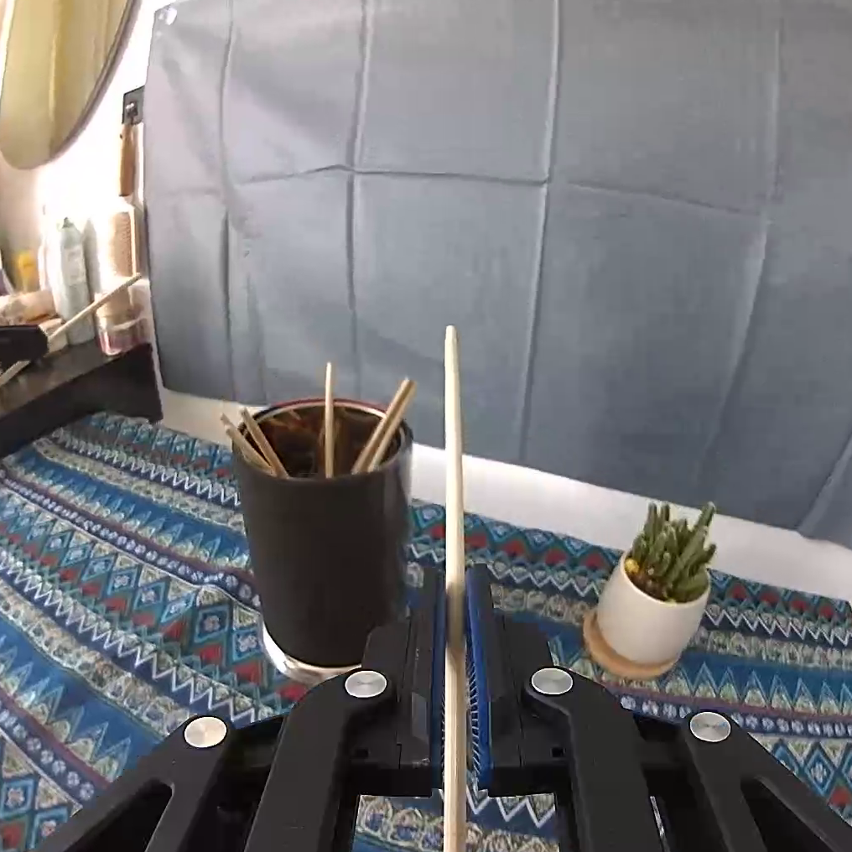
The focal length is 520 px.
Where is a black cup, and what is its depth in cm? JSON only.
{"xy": [329, 543], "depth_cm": 27.3}
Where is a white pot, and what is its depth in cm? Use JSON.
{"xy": [663, 612], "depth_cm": 31.1}
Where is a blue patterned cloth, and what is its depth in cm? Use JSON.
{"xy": [52, 568], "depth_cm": 37.6}
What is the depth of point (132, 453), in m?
0.56
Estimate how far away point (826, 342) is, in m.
0.39
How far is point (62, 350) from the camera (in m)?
0.70
